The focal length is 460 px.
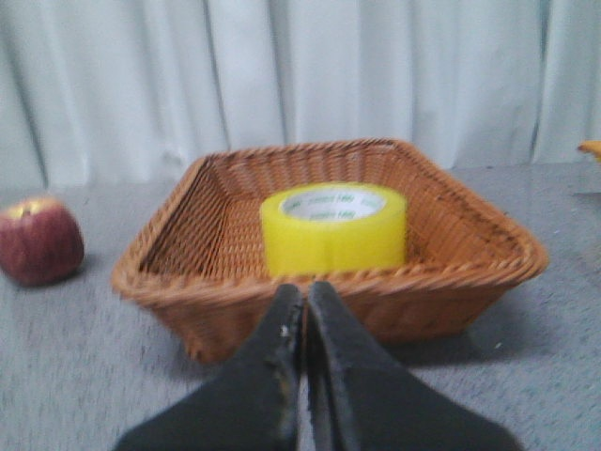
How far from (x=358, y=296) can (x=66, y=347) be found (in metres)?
0.200

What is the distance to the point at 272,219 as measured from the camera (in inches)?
12.93

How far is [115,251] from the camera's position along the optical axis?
447 mm

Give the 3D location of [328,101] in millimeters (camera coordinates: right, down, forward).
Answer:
(37, -145, 637)

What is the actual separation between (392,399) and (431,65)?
0.643 meters

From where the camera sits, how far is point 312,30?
0.604m

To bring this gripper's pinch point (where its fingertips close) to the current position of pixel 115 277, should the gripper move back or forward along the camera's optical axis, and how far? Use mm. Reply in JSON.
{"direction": "forward", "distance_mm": 131}

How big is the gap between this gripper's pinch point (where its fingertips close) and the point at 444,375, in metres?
0.175

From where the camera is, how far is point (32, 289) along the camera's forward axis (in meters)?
0.379

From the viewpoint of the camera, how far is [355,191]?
38.1 centimetres

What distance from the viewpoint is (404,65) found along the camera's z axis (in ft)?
2.055

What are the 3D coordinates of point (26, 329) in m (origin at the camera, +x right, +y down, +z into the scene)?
(-0.191, 0.085, 0.326)

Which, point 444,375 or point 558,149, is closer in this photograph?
point 444,375

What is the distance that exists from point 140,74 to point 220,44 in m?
0.118

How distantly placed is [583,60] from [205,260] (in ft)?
1.838

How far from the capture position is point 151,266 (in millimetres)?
284

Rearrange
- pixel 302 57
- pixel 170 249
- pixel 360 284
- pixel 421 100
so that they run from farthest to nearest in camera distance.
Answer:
pixel 421 100
pixel 302 57
pixel 170 249
pixel 360 284

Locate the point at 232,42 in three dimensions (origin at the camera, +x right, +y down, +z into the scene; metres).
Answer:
(-0.089, -0.213, 0.603)

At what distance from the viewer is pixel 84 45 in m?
0.618

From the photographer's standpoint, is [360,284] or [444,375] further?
[444,375]

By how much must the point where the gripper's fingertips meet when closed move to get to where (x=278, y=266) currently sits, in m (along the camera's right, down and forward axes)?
(-0.016, 0.010, 0.218)

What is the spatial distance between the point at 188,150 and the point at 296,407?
628 millimetres

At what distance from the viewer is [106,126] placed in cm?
65.8

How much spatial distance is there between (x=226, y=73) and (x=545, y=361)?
19.72 inches

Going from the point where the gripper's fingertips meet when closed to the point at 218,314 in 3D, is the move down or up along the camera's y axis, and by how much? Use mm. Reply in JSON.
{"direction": "down", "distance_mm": 23}

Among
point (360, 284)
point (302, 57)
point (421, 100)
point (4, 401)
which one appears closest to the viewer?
point (360, 284)
